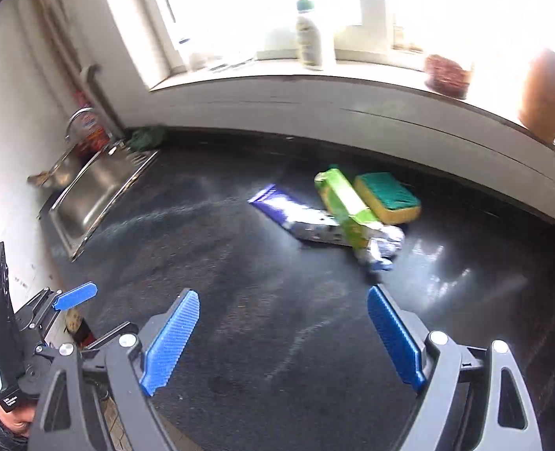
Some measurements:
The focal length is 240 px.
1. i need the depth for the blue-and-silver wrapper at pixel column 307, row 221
Approximately 0.33 meters
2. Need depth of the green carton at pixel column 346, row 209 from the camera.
Approximately 0.31 meters
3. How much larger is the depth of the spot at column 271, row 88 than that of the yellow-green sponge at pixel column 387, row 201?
Approximately 0.08 meters
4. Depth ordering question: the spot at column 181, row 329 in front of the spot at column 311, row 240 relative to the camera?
Yes
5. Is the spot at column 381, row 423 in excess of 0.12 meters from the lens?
Yes
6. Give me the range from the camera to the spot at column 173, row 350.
Approximately 0.08 meters
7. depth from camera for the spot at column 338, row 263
Approximately 0.32 meters
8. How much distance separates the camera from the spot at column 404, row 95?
Approximately 0.27 meters
